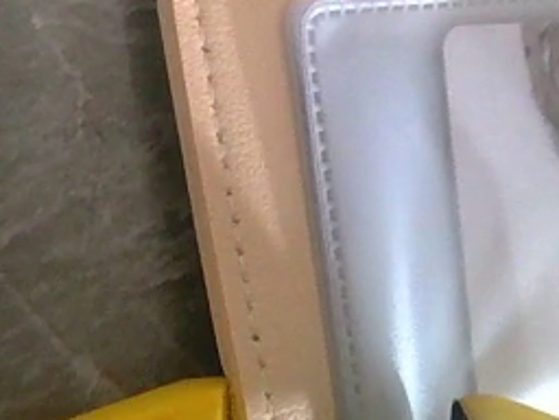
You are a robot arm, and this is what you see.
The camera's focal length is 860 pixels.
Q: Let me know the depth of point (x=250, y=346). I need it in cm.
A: approx. 9.1 cm
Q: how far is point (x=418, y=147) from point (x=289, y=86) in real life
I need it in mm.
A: approx. 17 mm
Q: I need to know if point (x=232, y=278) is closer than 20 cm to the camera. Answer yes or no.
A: yes
